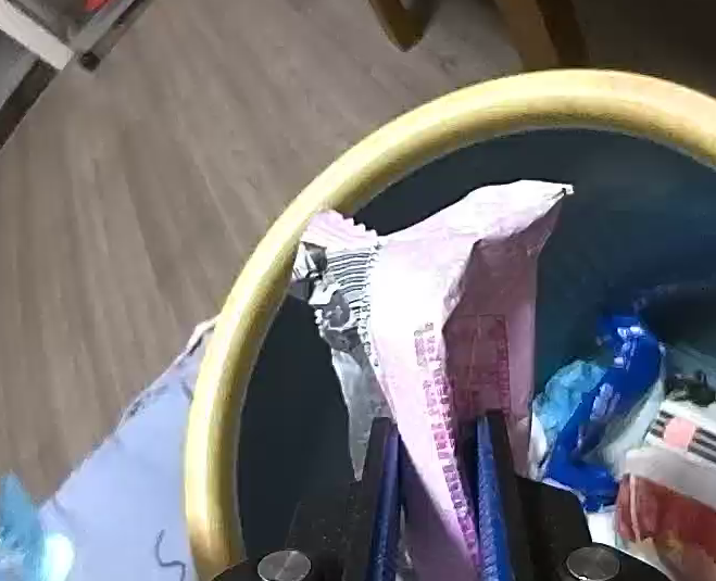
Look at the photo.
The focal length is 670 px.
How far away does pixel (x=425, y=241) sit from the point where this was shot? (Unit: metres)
Approx. 0.128 metres.

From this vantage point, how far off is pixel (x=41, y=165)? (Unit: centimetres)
Approx. 121.5 centimetres.

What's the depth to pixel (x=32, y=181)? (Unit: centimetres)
Approx. 121.5 centimetres.

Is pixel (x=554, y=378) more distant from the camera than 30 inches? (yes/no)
No.

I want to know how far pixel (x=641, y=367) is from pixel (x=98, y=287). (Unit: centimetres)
Approx. 75.5 centimetres.

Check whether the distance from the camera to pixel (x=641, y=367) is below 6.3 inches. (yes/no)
No.

